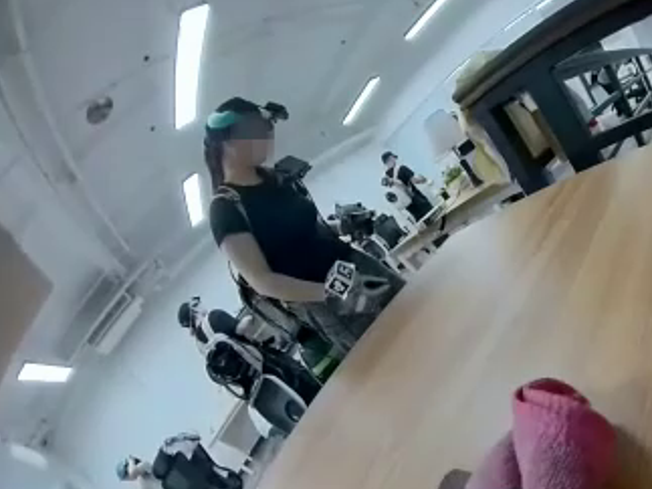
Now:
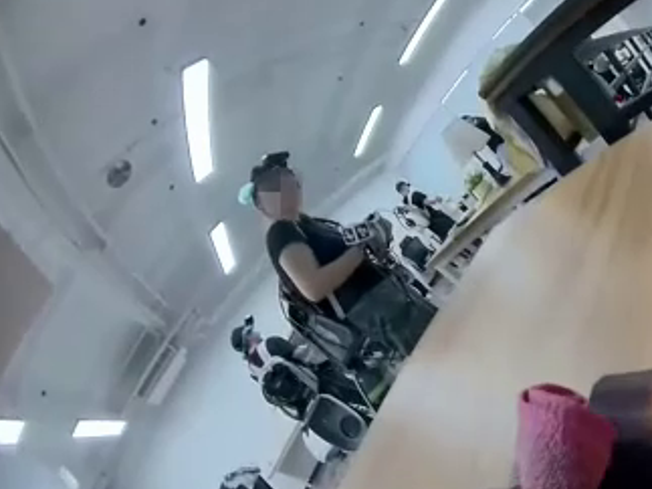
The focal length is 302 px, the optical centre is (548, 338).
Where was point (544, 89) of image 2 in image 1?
[520, 103]
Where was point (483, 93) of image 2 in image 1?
[457, 98]
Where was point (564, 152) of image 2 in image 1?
[530, 170]
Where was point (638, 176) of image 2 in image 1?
[582, 217]
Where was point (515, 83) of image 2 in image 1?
[490, 93]
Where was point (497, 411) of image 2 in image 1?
[382, 460]
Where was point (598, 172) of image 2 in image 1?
[551, 202]
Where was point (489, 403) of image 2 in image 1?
[379, 449]
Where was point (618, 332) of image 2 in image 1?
[490, 416]
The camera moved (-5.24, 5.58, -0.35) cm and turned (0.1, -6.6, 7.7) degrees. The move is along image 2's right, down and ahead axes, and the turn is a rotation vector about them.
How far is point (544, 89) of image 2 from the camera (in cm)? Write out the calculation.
Same point in image 1: (520, 103)
Lens distortion: too large to triangulate
Estimated depth ≈ 56.6 cm
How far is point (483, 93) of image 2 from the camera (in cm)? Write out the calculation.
Same point in image 1: (457, 98)
Lens distortion: too large to triangulate
Estimated depth ≈ 55.7 cm
